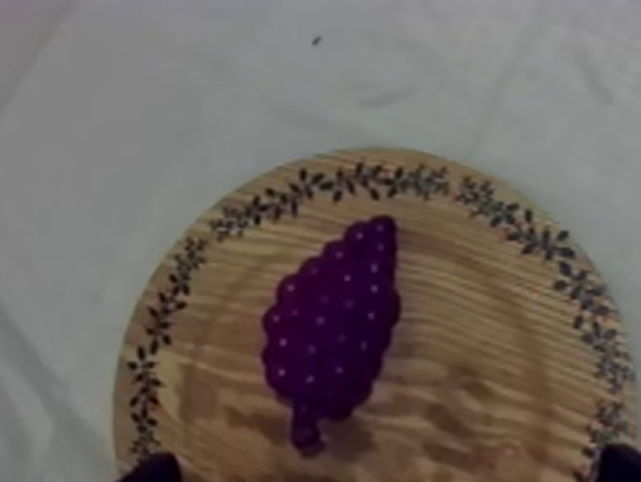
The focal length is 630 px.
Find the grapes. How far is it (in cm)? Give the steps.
Location: (333, 324)
Edges: (274, 299), (384, 354)
Size in the image = √((384 - 274)² + (354 - 299)²) = 123 px
Real size ≈ 7.7 cm
Depth = focal length · real size / size in the image = 630 · 7.7 / 123 = 39.4 cm
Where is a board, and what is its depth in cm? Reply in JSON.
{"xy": [481, 443], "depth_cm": 35.5}
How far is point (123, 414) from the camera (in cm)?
41.1
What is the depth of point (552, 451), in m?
0.34
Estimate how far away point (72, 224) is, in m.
0.46
